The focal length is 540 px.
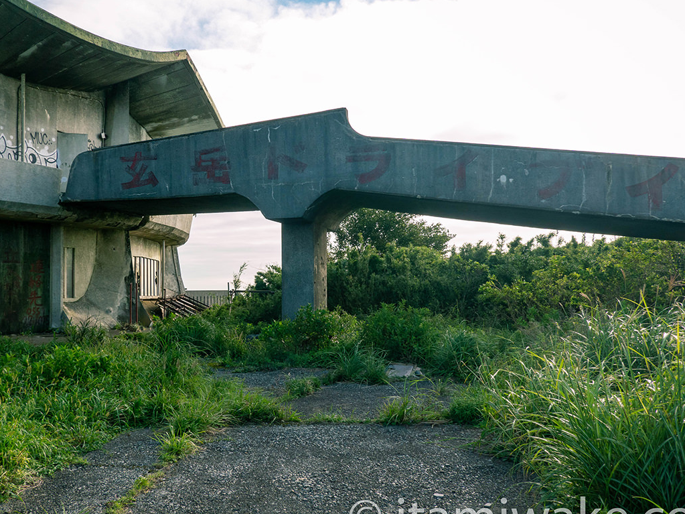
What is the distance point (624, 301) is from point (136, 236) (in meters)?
15.3

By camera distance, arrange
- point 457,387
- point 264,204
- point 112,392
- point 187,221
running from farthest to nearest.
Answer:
point 187,221
point 264,204
point 457,387
point 112,392

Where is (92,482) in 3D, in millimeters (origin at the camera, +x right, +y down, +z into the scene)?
(-2065, 1860, 4277)

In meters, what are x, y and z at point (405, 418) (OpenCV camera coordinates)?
(0.68, 1.77, 6.00)

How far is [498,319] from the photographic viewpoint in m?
14.3

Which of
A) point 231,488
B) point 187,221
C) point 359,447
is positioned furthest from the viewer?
point 187,221

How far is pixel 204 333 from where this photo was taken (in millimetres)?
10972

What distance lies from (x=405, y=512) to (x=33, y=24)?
13.7 m

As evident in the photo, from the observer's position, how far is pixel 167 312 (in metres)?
20.1

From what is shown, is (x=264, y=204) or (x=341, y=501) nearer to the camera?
(x=341, y=501)

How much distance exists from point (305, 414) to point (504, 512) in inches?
121

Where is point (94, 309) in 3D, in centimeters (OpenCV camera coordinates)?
(-763, 163, 1590)

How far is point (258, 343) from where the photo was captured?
1095cm

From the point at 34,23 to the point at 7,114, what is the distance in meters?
3.00

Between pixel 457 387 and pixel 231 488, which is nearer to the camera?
pixel 231 488

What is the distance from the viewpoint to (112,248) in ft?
56.1

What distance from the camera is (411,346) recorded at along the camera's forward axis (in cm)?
1003

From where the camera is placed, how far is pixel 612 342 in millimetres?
5963

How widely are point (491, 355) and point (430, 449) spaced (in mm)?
3895

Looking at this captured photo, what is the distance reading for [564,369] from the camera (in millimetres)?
4760

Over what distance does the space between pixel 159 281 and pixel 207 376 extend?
593 inches

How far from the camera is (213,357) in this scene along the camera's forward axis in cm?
1050
